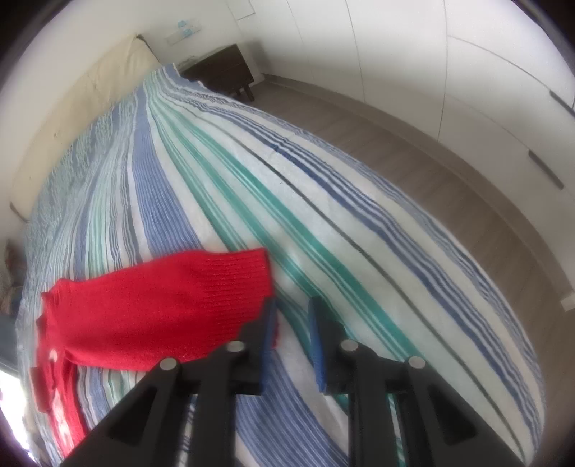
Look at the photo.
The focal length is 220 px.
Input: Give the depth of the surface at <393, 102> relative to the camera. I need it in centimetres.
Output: About 69.7 cm.
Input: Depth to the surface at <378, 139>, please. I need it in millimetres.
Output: About 824 mm.
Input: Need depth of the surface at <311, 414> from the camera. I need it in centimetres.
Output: About 9.5 cm.
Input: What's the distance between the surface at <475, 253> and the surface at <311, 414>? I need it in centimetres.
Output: About 75.7 cm.
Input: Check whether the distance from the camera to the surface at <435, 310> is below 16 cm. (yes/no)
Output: Yes.
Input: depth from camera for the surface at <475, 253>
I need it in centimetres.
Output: About 54.4 cm.
